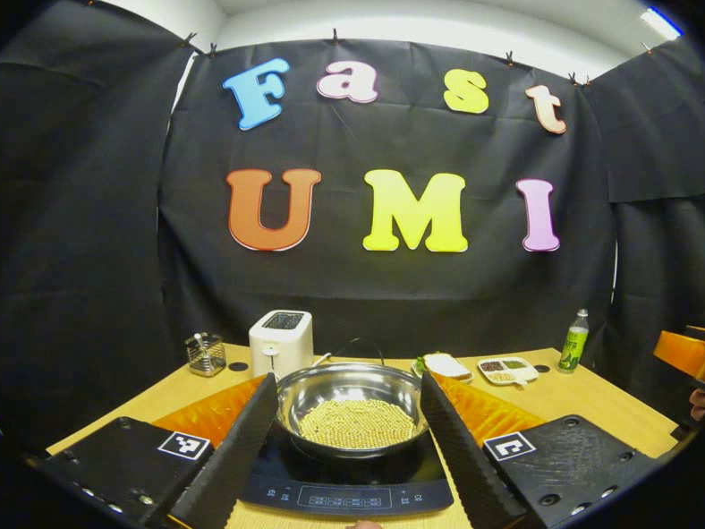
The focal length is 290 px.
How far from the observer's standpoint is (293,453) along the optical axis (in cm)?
33.6

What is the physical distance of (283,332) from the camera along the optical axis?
24.03 inches

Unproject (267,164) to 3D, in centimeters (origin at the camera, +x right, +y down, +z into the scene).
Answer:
(-30.7, -40.8, 94.2)

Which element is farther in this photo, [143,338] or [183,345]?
[183,345]

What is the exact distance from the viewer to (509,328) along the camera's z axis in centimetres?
91.3

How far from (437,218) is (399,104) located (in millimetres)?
541

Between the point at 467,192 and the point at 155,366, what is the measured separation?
132.4 centimetres

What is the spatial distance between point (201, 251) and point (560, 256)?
51.58 inches

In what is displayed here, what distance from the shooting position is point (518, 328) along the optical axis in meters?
0.905

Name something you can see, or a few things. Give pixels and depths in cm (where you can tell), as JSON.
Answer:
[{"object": "black induction cooktop", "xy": [345, 485]}, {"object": "sandwich plate", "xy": [448, 366], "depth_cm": 69.5}, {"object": "green bottle", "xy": [575, 341], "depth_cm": 57.6}, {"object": "wire utensil basket", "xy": [207, 354]}, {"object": "steel pot", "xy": [348, 407], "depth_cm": 46.6}, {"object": "divided dish", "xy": [508, 367], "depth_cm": 67.5}]

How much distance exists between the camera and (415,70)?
93.6 cm

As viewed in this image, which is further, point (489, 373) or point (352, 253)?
point (352, 253)

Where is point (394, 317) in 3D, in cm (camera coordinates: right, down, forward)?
(14.2, 20.2, 93.7)

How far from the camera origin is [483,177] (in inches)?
35.90

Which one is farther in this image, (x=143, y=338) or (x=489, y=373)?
(x=143, y=338)

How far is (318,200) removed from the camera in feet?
3.113

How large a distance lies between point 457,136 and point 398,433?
1.066 meters

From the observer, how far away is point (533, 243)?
881mm
